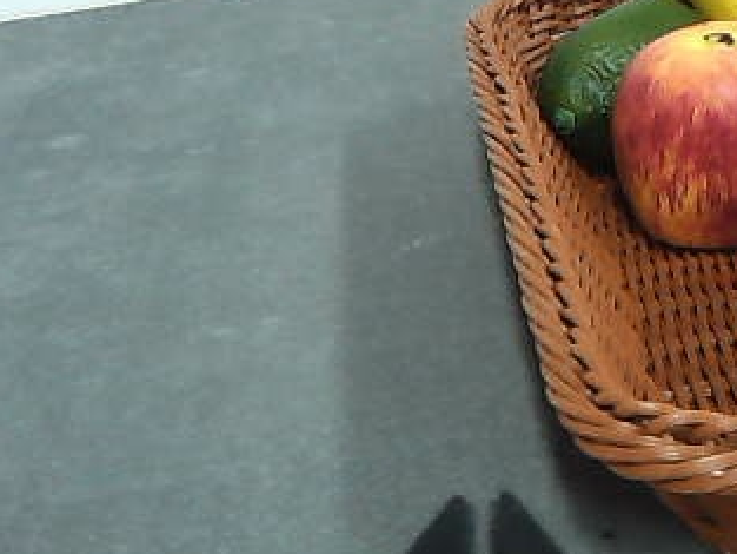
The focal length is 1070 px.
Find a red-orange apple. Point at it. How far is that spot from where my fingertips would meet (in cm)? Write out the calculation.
Where the fingertips would meet: pixel (492, 527), depth ≈ 12.3 cm
Red-orange apple: pixel (719, 109), depth ≈ 32.1 cm
Ahead = object depth − fingertip depth = 32.1 − 12.3 = 19.8 cm
Right of the fingertips ≈ 6.9 cm
Down from the fingertips ≈ -7.8 cm
Distance = √(ahead² + right² + down²) = √(19.8² + 6.9² + (-7.8)²) = 22.4 cm
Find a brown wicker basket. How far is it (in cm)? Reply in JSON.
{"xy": [672, 385], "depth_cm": 30.6}
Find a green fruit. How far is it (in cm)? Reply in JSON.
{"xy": [578, 81], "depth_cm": 38.5}
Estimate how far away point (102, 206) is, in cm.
46.1
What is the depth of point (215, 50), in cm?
61.2
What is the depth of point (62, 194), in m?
0.47
